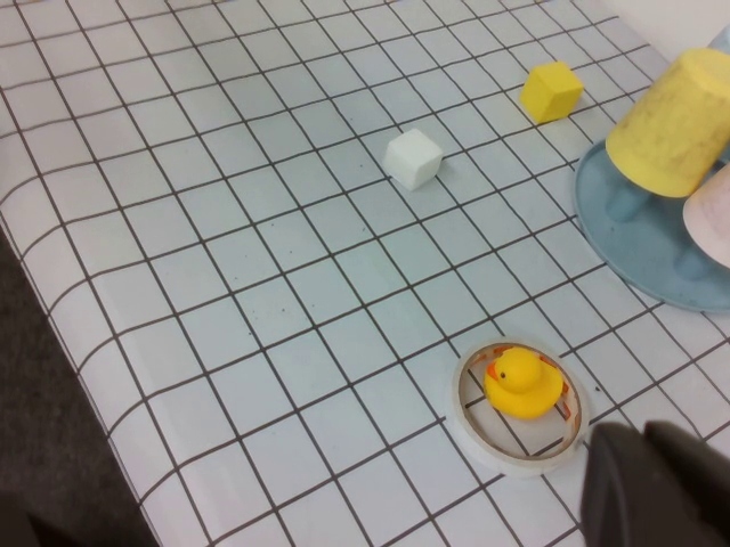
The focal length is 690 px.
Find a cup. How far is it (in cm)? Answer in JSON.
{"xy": [665, 145], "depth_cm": 45.1}
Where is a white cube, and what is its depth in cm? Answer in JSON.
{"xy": [412, 162], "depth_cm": 50.1}
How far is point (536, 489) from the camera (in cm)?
41.4
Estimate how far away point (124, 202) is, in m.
0.47
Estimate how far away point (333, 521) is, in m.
0.38
